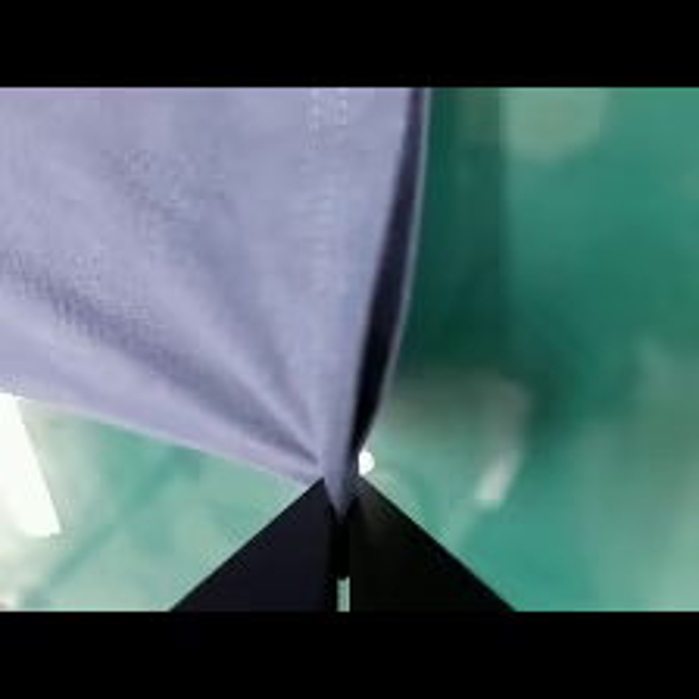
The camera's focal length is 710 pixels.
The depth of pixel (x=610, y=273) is 17.1 cm.
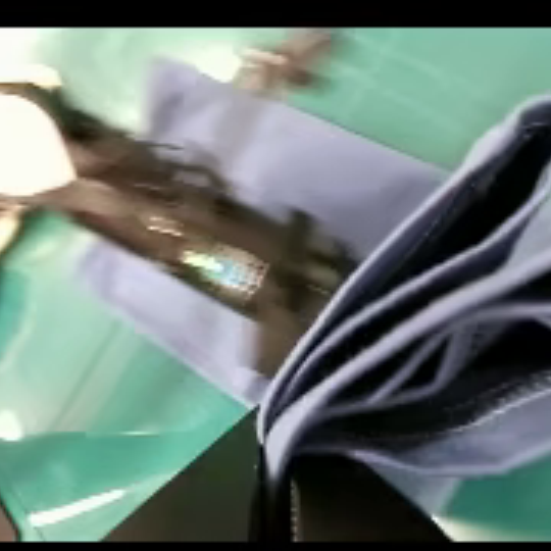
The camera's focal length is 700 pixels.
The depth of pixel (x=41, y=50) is 77.4 cm.
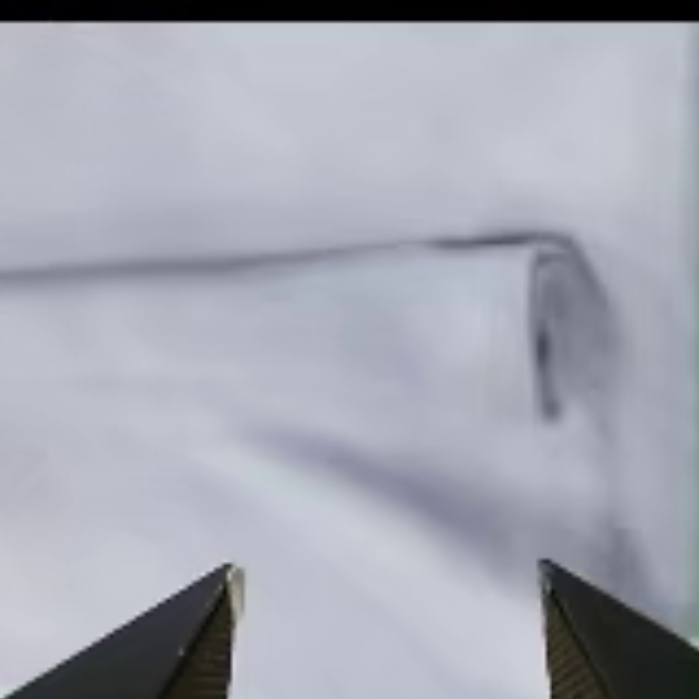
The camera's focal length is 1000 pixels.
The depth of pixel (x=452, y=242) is 24.6 cm.
